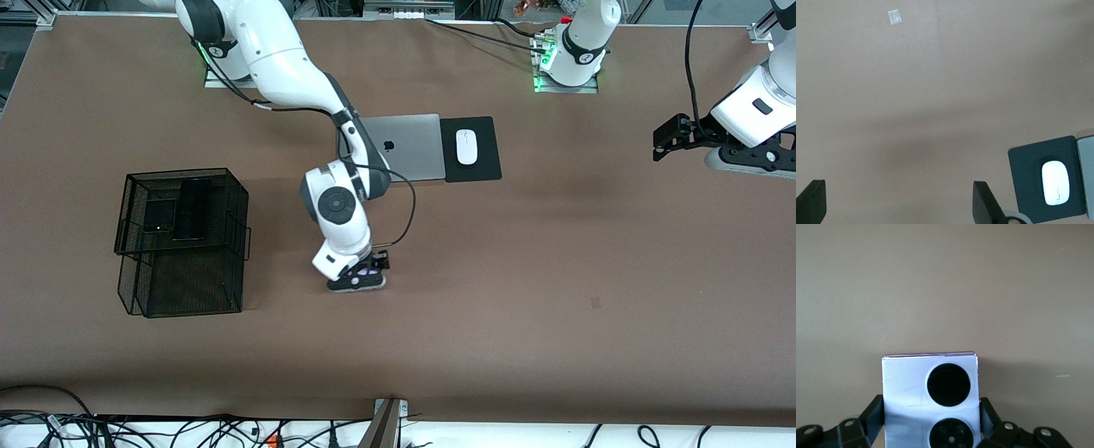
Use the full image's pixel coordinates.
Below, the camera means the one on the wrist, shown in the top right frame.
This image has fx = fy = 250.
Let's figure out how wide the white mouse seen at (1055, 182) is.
0.062 m.
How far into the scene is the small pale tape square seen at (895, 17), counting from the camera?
0.561 m.
